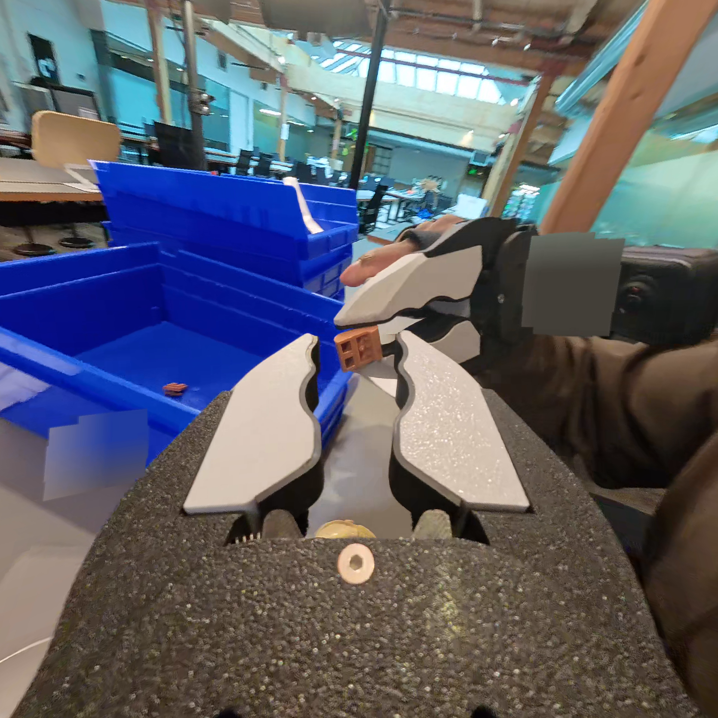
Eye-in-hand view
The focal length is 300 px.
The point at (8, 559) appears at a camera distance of 19.4 cm.
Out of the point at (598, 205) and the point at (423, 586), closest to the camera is the point at (423, 586).
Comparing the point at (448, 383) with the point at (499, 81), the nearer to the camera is the point at (448, 383).
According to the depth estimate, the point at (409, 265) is 14.8 cm from the camera.
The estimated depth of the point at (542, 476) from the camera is 6.7 cm.
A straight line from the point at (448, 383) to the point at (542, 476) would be 3.6 cm long.
